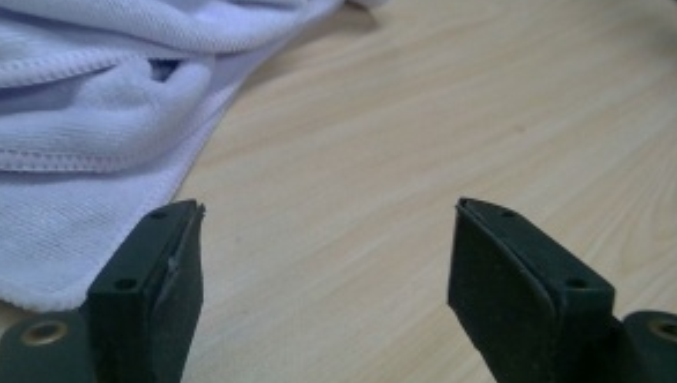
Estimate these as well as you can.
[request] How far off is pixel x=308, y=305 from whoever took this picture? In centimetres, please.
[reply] roughly 16.9 centimetres
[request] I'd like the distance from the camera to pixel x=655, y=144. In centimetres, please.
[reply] roughly 36.0 centimetres
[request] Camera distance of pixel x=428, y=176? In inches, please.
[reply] roughly 9.3 inches
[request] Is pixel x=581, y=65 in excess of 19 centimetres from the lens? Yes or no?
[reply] yes
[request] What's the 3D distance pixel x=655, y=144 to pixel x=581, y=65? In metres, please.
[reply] roughly 0.074 metres
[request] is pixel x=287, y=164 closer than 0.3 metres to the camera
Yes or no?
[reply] yes
